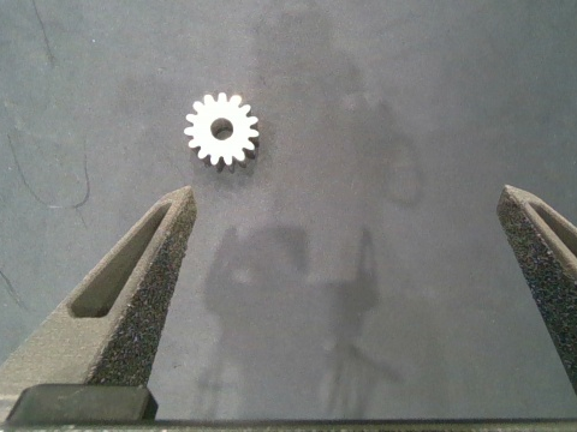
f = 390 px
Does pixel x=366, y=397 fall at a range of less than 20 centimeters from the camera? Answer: Nope
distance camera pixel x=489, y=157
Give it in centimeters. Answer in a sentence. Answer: The camera is separated from pixel x=489, y=157 by 31.4 centimeters.
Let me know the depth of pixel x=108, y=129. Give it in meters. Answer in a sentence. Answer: The estimated depth of pixel x=108, y=129 from the camera is 0.295 meters.
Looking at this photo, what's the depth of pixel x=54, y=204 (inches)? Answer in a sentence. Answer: Relative to the camera, pixel x=54, y=204 sits at a depth of 11.5 inches.
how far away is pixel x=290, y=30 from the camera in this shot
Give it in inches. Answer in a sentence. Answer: The distance from the camera to pixel x=290, y=30 is 12.0 inches.
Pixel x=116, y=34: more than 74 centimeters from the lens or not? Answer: Nope
